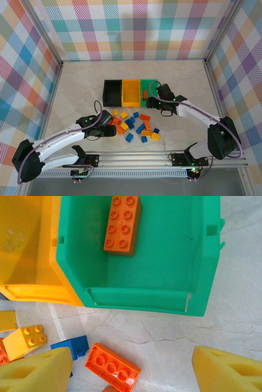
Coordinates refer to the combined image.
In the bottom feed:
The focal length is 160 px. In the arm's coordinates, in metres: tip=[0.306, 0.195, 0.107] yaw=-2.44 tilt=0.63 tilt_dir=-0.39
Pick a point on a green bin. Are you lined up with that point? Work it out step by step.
Green bin: at (163, 298)
Spot straight below the gripper: (157, 332)
Error right in the picture ~ 0.013 m
Error up in the picture ~ 0.036 m
Picture right, in the arm's axes = (cos(yaw), sin(yaw)) = (cos(-2.44), sin(-2.44)) = (-0.764, -0.645)
Picture up, in the arm's axes = (-sin(yaw), cos(yaw)) = (0.645, -0.764)
Move = error right * picture right + error up * picture up = 0.013 * (-0.764, -0.645) + 0.036 * (0.645, -0.764) = (0.013, -0.036) m
Target = tip + move = (0.306, 0.195) + (0.013, -0.036) = (0.319, 0.159) m
Length of the move = sqrt(0.013**2 + (-0.036)**2) = 0.038 m
Lined up (within 0.02 m)? 0.038 >= 0.02, so no
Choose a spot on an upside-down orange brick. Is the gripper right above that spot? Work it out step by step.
Upside-down orange brick: at (112, 368)
Spot straight below the gripper: (157, 332)
Error right in the picture ~ -0.052 m
Error up in the picture ~ -0.043 m
Picture right, in the arm's axes = (cos(yaw), sin(yaw)) = (cos(-2.44), sin(-2.44)) = (-0.764, -0.645)
Picture up, in the arm's axes = (-sin(yaw), cos(yaw)) = (0.645, -0.764)
Move = error right * picture right + error up * picture up = -0.052 * (-0.764, -0.645) + (-0.043) * (0.645, -0.764) = (0.012, 0.066) m
Target = tip + move = (0.306, 0.195) + (0.012, 0.066) = (0.318, 0.261) m
Length of the move = sqrt(0.012**2 + 0.066**2) = 0.067 m
Lined up (within 0.02 m)? 0.067 >= 0.02, so no
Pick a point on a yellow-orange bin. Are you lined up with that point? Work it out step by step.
Yellow-orange bin: at (24, 245)
Spot straight below the gripper: (157, 332)
Error right in the picture ~ -0.177 m
Error up in the picture ~ 0.116 m
Picture right, in the arm's axes = (cos(yaw), sin(yaw)) = (cos(-2.44), sin(-2.44)) = (-0.764, -0.645)
Picture up, in the arm's axes = (-sin(yaw), cos(yaw)) = (0.645, -0.764)
Move = error right * picture right + error up * picture up = -0.177 * (-0.764, -0.645) + 0.116 * (0.645, -0.764) = (0.210, 0.026) m
Target = tip + move = (0.306, 0.195) + (0.210, 0.026) = (0.516, 0.221) m
Length of the move = sqrt(0.210**2 + 0.026**2) = 0.212 m
Lined up (within 0.02 m)? 0.212 >= 0.02, so no
